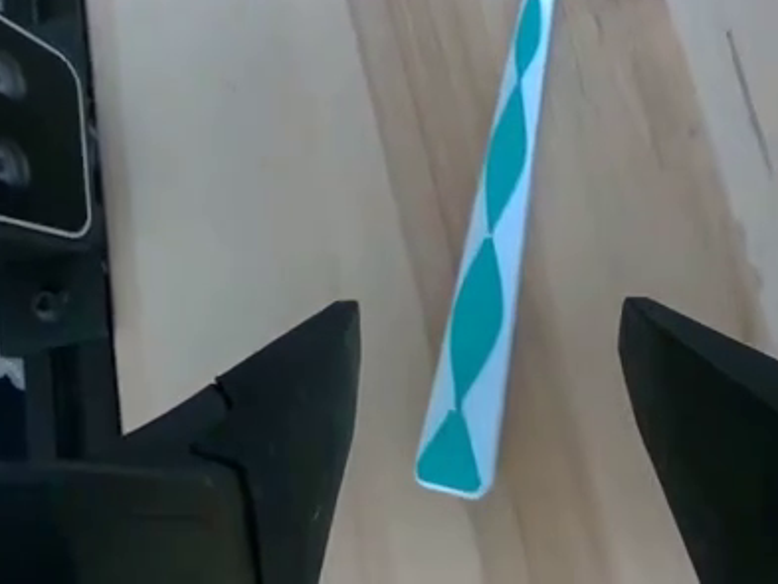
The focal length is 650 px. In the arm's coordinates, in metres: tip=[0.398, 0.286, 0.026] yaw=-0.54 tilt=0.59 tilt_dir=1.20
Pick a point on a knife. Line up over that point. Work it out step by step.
Knife: at (495, 248)
Spot straight below the gripper: (507, 338)
Offset right in the image ≈ -0.003 m
Offset up in the image ≈ 0.018 m
Image right, in the arm's axes = (cos(yaw), sin(yaw)) = (cos(-0.54), sin(-0.54)) = (0.858, -0.514)
Image up, in the arm's axes = (-sin(yaw), cos(yaw)) = (0.514, 0.858)
Move = offset right * image right + offset up * image up = -0.003 * (0.858, -0.514) + 0.018 * (0.514, 0.858) = (0.007, 0.017) m
New position = tip + move = (0.398, 0.286) + (0.007, 0.017) = (0.405, 0.303) m
Length of the move = sqrt(0.007^2 + 0.017^2) = 0.018 m
Lined up already (within 0.02 m)? 0.018 < 0.02, so yes
